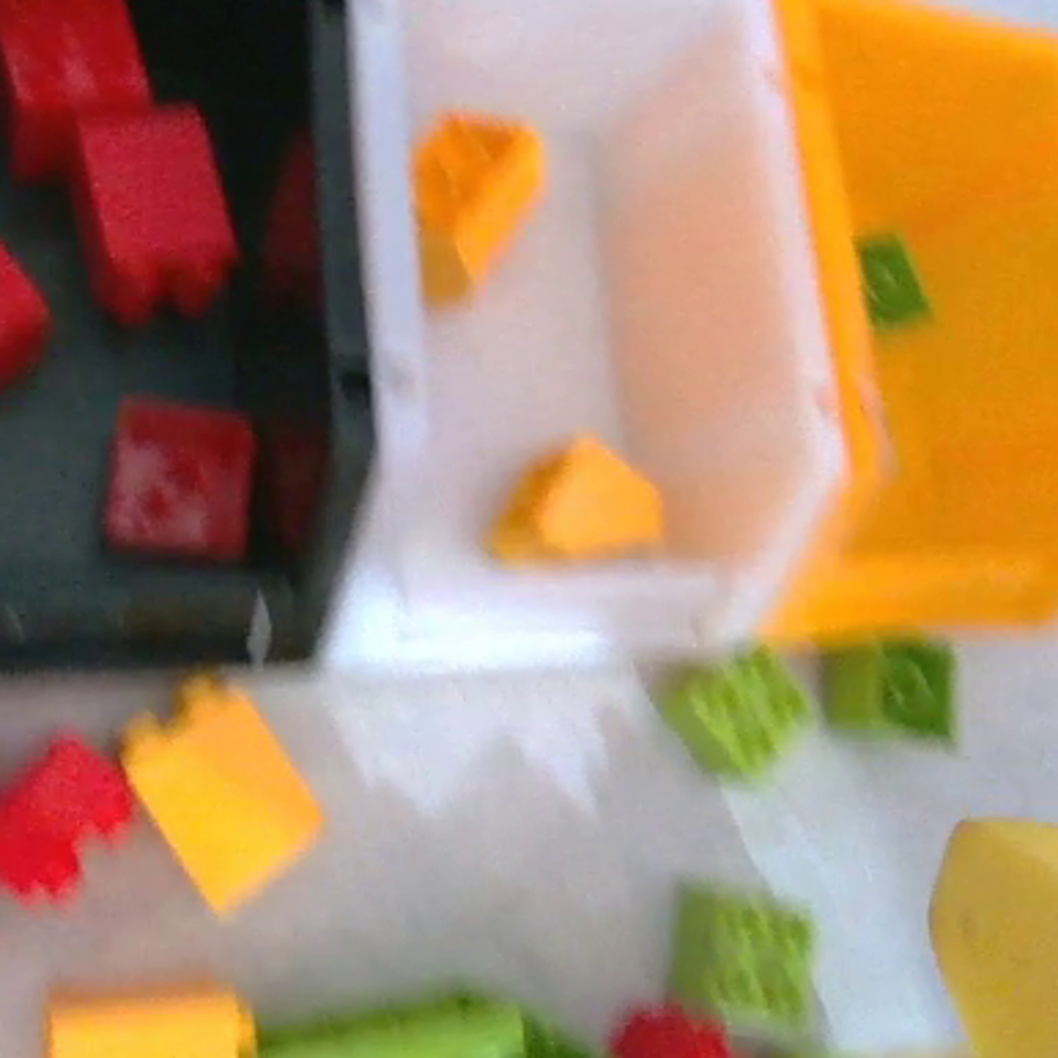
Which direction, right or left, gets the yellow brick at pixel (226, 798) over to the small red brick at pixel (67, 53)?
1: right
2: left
2

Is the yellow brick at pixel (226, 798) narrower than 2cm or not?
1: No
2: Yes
1

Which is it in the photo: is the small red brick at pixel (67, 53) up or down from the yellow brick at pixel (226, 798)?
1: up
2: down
1

